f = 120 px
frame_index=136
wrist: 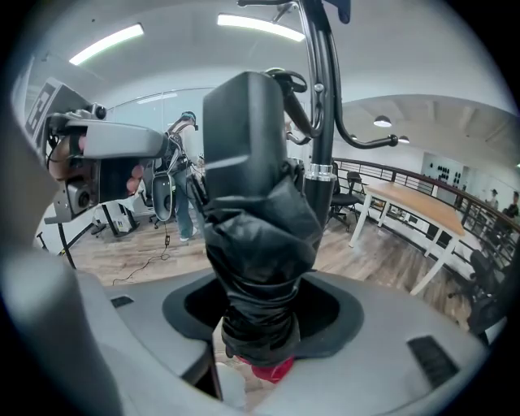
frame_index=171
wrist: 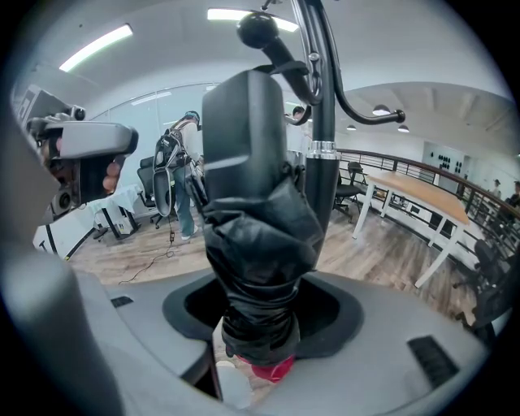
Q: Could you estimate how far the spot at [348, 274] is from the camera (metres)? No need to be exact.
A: Approximately 0.9 metres.
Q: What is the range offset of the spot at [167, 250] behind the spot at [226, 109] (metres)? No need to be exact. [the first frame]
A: Approximately 1.3 metres.
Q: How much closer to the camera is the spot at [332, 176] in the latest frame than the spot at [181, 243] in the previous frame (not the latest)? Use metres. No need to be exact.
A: 1.3 metres.
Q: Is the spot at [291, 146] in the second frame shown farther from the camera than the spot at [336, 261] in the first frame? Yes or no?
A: Yes.
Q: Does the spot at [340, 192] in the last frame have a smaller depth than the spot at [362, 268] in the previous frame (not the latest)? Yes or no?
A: No.
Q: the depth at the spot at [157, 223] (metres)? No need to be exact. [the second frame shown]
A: Approximately 1.8 metres.
